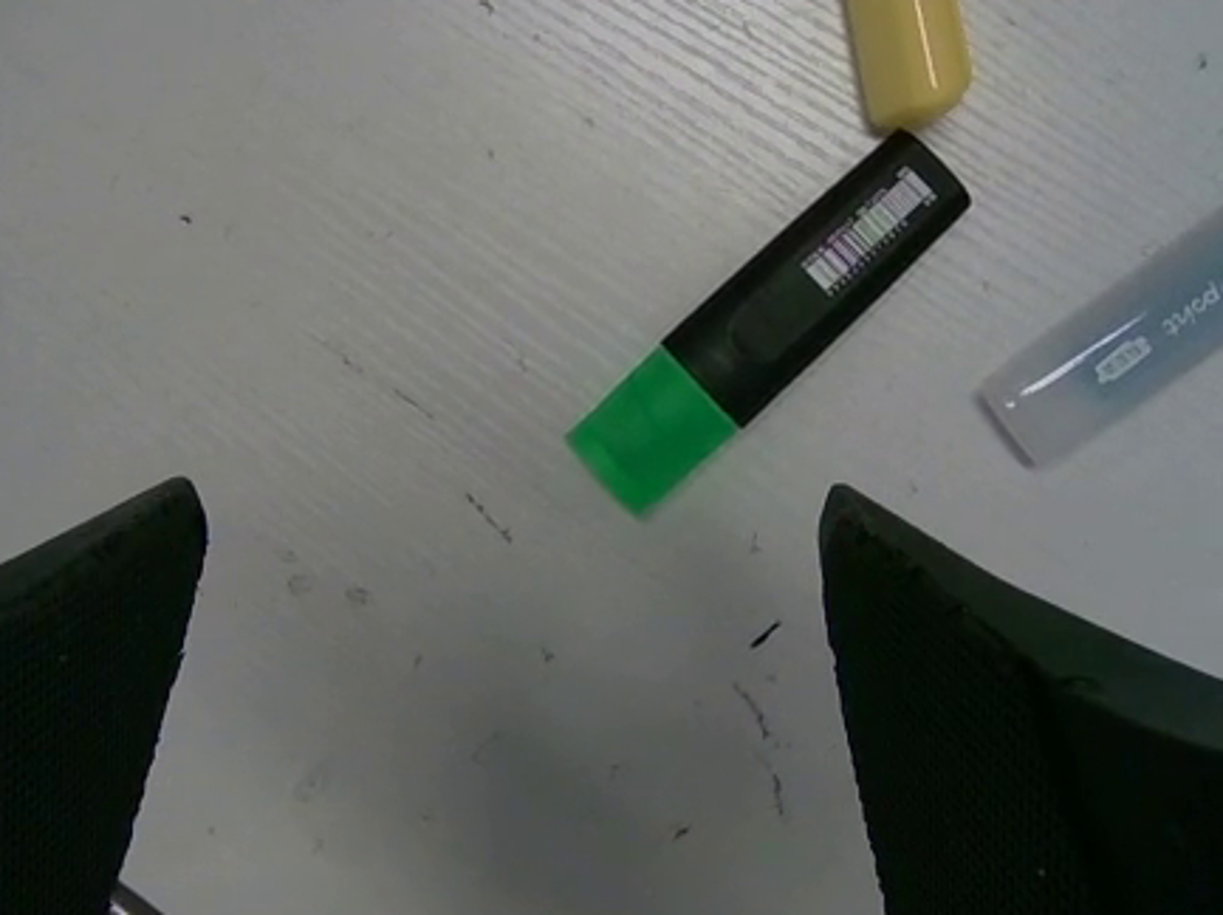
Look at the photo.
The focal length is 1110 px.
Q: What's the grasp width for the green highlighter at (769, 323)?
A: Around 25 millimeters.
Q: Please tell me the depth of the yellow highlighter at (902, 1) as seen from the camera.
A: Around 235 millimeters.
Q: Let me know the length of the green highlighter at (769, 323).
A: Around 104 millimeters.
